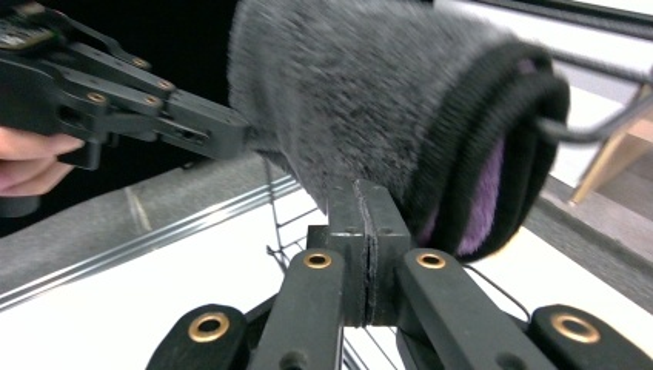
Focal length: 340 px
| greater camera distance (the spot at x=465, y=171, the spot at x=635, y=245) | the spot at x=635, y=245 |
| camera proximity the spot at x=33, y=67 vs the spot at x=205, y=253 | the spot at x=33, y=67 |
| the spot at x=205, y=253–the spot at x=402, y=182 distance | 33 cm |
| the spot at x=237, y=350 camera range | 5 cm |
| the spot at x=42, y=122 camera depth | 14 cm |
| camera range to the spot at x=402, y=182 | 10 cm |
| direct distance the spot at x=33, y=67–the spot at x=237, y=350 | 15 cm |
